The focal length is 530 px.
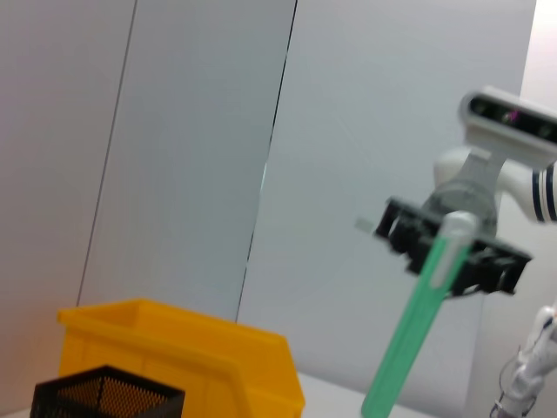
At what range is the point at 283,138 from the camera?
96.5 cm

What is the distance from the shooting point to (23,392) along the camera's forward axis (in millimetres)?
545

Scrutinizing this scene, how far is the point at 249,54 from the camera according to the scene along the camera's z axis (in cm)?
85.8

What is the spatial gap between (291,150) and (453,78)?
0.29 metres

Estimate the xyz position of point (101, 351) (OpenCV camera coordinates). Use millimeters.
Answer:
(-154, 126, 480)

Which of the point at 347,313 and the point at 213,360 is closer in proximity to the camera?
the point at 213,360

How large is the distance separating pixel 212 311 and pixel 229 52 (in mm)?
416

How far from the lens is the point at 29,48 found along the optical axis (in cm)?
49.2

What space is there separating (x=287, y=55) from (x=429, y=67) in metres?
0.25

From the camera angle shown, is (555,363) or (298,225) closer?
(298,225)

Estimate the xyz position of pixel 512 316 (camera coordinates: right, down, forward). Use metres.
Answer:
(1.046, 0.461, 2.341)

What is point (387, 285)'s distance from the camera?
87.7cm

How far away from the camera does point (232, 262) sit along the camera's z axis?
0.92 m

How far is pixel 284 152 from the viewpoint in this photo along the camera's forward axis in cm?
96.2

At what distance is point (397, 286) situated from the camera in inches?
34.31

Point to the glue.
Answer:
(418, 331)

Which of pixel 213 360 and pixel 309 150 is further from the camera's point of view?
pixel 309 150

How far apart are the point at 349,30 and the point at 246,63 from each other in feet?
0.69

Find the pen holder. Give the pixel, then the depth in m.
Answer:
[105, 396], 0.399 m
